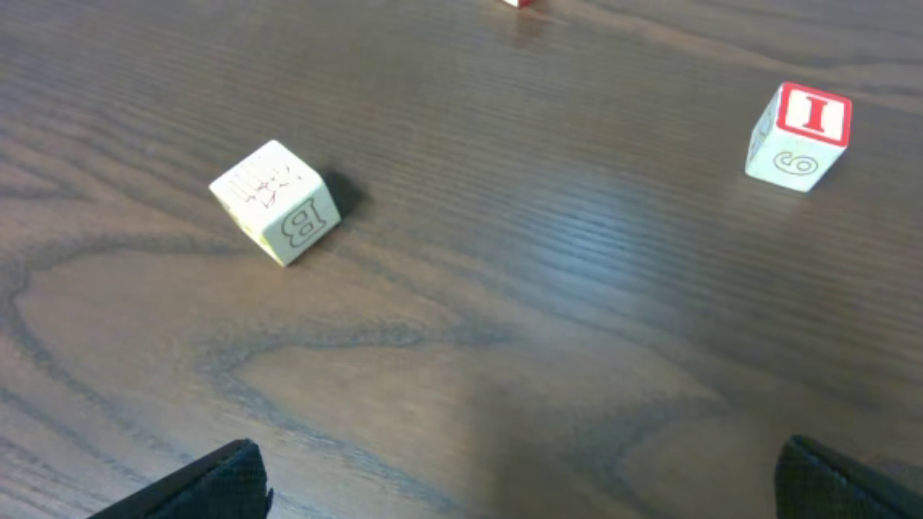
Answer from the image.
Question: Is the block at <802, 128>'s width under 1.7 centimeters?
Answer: no

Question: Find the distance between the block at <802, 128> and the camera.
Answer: Somewhere near 21.1 centimeters.

